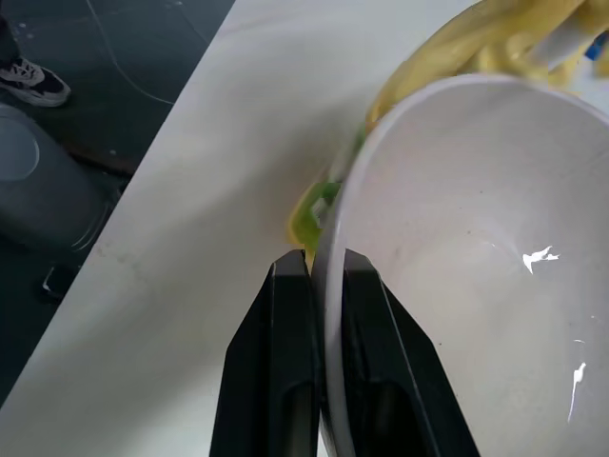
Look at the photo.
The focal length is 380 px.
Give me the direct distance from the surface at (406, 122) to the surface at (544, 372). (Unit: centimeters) 11.4
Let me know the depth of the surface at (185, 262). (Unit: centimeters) 23.6
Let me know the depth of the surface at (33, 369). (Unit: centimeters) 18.7
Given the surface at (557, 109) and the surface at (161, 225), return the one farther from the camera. surface at (161, 225)
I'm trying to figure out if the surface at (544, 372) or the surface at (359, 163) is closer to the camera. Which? surface at (359, 163)
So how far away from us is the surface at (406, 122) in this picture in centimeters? 9.9
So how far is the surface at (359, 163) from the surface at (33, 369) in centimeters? 20.0
